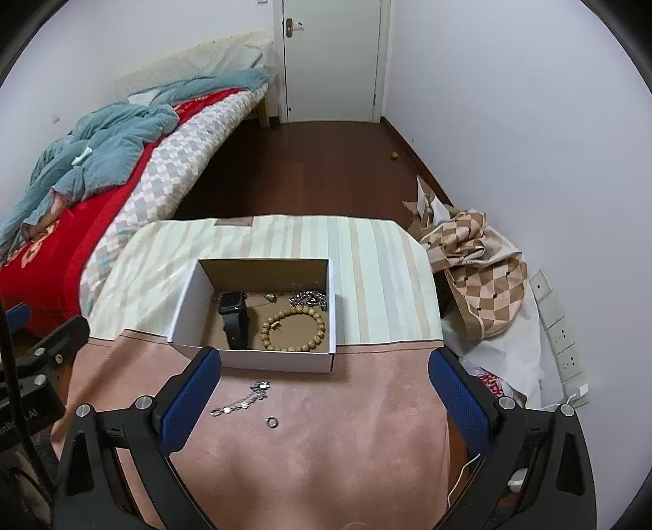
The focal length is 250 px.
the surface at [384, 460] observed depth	9 inches
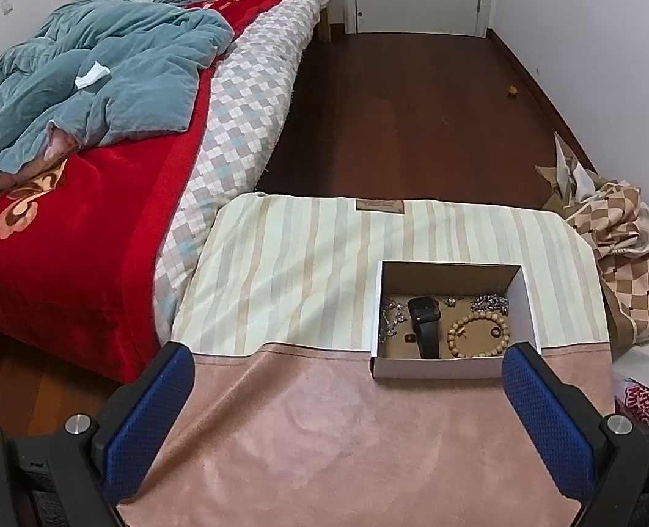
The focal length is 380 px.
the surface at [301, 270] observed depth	20 inches
